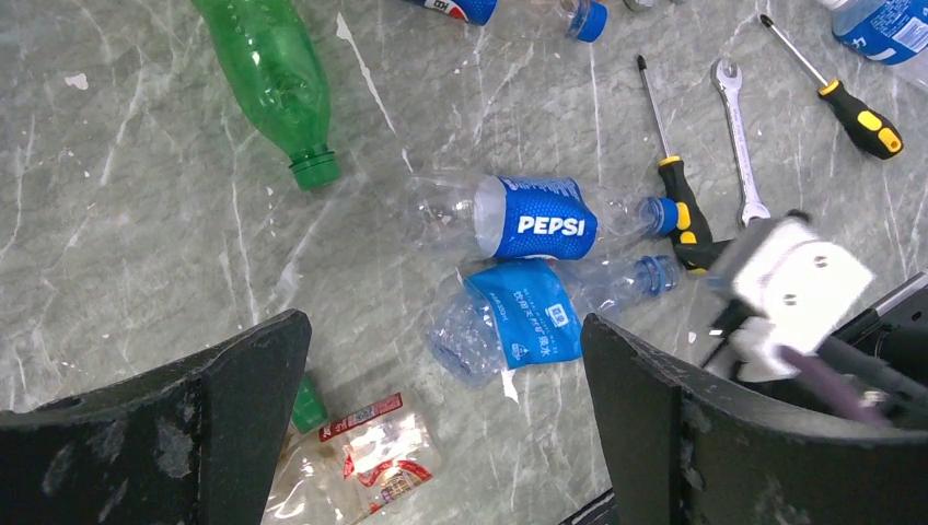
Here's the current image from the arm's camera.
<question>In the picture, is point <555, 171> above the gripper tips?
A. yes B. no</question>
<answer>A.</answer>
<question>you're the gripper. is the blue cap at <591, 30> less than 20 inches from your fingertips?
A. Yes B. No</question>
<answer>A.</answer>
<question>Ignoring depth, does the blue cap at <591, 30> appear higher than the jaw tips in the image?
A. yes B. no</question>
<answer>A.</answer>
